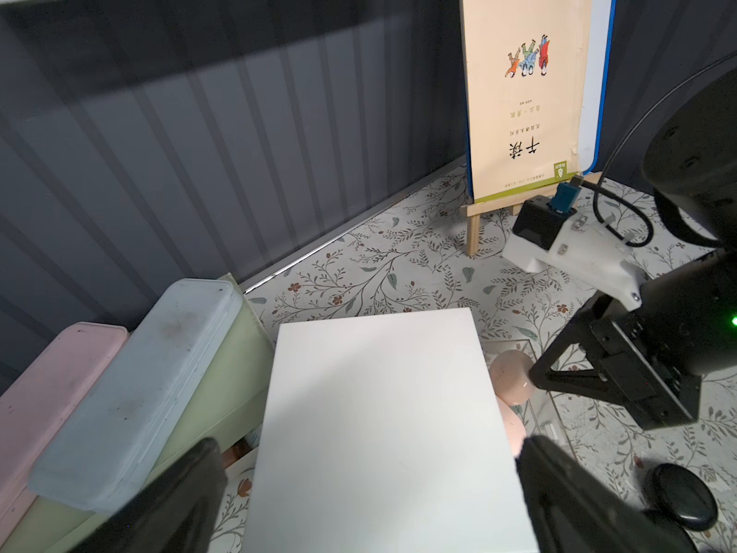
tool tip to the pale green box at column 223, row 383	24.6 cm.
